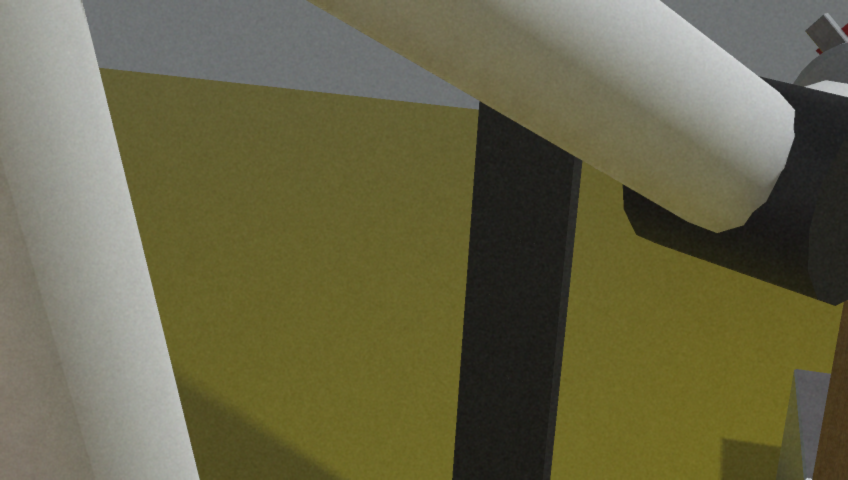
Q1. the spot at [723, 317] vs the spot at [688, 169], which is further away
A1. spot at [723, 317]

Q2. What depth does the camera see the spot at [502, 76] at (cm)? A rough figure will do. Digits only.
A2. 38

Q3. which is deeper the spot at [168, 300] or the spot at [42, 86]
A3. spot at [168, 300]

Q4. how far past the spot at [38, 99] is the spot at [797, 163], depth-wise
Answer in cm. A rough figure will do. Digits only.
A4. 17

